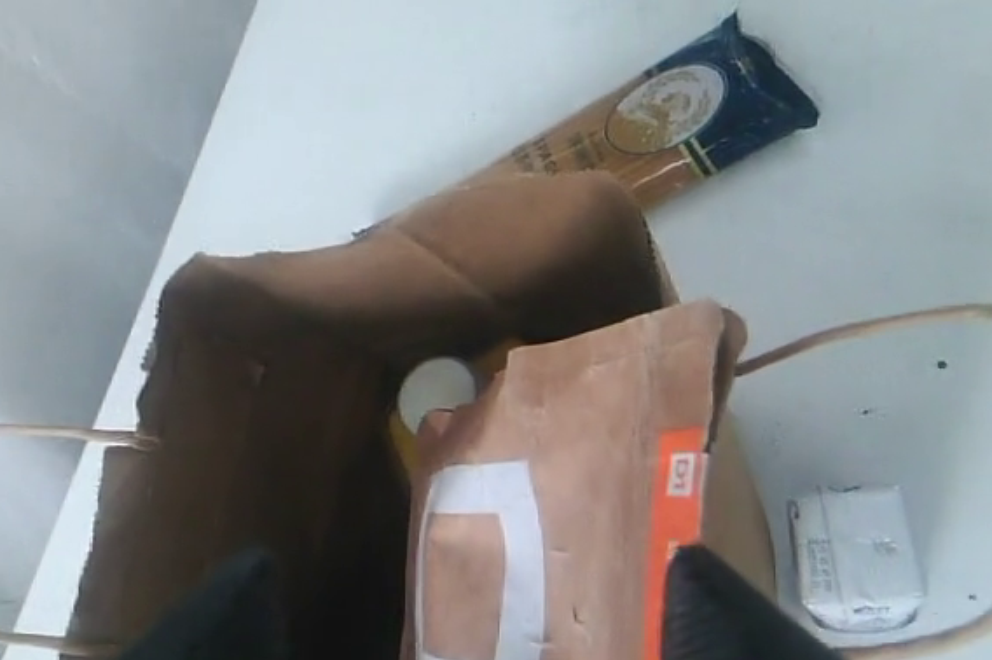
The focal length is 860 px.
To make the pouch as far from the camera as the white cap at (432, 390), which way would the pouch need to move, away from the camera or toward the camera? Away from the camera.
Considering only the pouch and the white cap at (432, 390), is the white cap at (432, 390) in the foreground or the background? The background.
